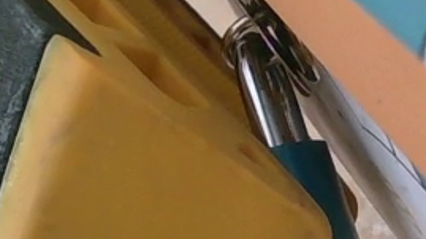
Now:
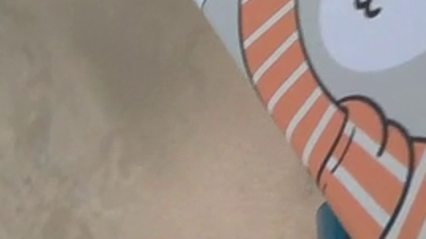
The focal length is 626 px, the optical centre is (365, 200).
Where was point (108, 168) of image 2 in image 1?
hidden
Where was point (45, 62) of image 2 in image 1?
hidden
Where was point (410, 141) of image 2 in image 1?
moved
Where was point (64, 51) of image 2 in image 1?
hidden
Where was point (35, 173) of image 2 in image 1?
hidden
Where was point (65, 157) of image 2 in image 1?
hidden
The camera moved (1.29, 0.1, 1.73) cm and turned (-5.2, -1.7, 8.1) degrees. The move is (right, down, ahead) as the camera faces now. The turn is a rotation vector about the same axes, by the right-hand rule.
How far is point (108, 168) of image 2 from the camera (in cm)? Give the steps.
Match in image 1: hidden, so can't triangulate
Estimated depth ~ 25.1 cm
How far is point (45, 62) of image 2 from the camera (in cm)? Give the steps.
Match in image 1: hidden, so can't triangulate
Estimated depth ~ 32.1 cm
